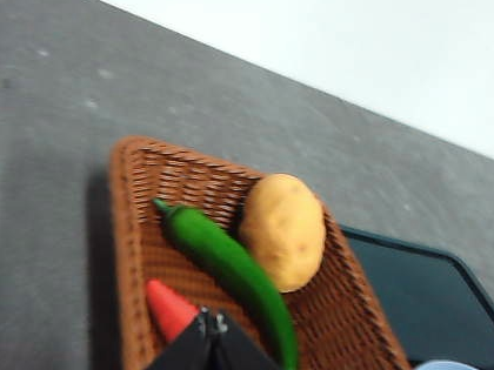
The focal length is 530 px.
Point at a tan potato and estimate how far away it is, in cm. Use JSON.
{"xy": [285, 233], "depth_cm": 38.8}
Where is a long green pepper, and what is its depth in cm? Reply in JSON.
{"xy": [233, 273], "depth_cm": 38.1}
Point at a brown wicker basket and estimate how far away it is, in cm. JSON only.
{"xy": [135, 233], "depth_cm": 31.5}
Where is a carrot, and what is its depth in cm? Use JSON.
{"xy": [169, 308], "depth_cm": 33.0}
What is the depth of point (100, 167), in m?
0.453
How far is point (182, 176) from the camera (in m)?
0.415
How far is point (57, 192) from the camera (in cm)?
40.5
